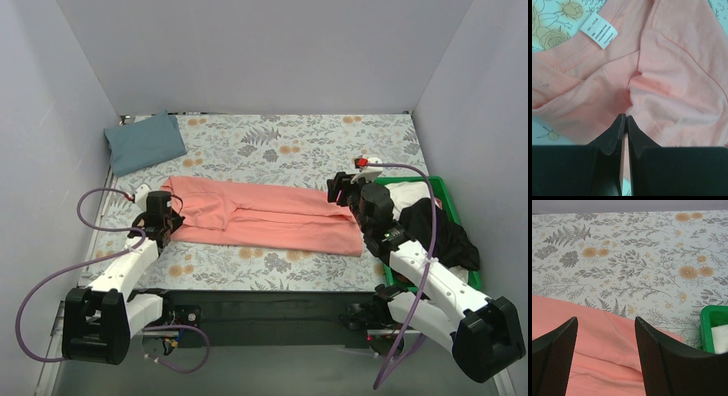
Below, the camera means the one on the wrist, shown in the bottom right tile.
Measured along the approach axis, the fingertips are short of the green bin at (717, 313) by 7.1 centimetres.
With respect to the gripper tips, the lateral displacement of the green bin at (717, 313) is 18.4 centimetres to the right.
